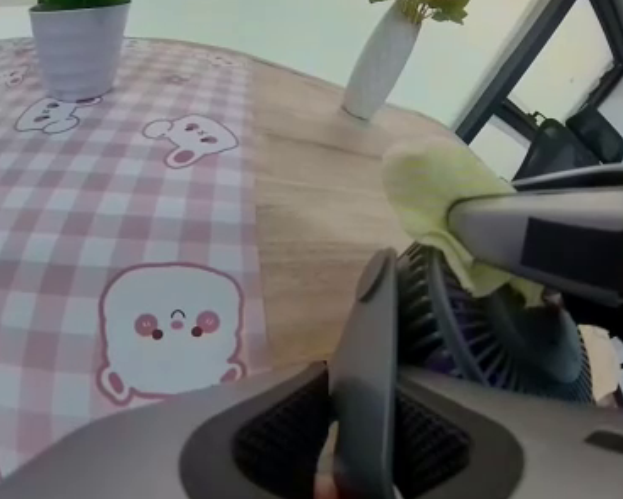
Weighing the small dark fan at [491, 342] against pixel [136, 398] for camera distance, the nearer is the small dark fan at [491, 342].
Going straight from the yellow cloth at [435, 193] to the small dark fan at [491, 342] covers 6.9 centimeters.
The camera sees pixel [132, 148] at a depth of 19.4 centimeters.
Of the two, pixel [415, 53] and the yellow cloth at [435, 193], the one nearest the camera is the yellow cloth at [435, 193].
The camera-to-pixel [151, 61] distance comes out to 30.5 centimeters.
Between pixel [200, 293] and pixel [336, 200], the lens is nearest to pixel [200, 293].
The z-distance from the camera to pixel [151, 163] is 19.1 centimeters.
